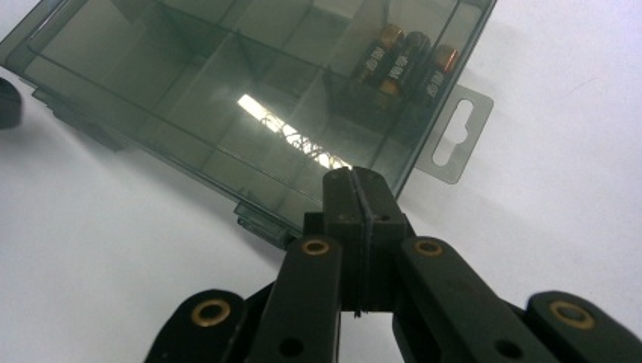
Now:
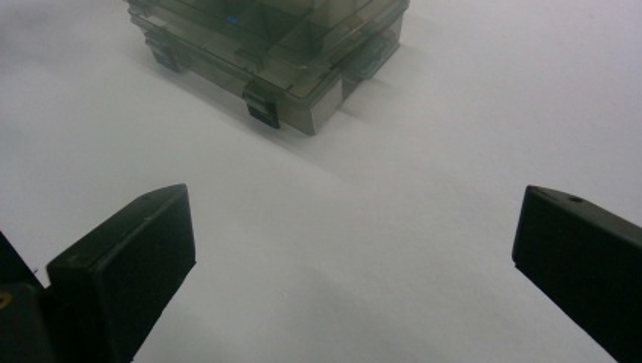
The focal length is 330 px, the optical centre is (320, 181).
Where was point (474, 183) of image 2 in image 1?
out of view
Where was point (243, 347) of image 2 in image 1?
out of view
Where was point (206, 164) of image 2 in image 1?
[153, 263]
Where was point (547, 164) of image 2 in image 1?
out of view
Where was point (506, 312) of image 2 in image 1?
out of view
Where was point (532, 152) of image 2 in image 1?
out of view
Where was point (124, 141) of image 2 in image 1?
[45, 203]
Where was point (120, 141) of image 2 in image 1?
[39, 202]
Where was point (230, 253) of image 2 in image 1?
out of view
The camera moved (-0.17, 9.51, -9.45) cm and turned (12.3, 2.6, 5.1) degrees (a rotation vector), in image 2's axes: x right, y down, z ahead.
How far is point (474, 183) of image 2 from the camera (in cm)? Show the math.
Same point in image 1: out of view, so can't triangulate
Depth ≈ 21.3 cm
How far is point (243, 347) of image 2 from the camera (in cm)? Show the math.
Same point in image 1: out of view, so can't triangulate
Depth ≈ 17.8 cm
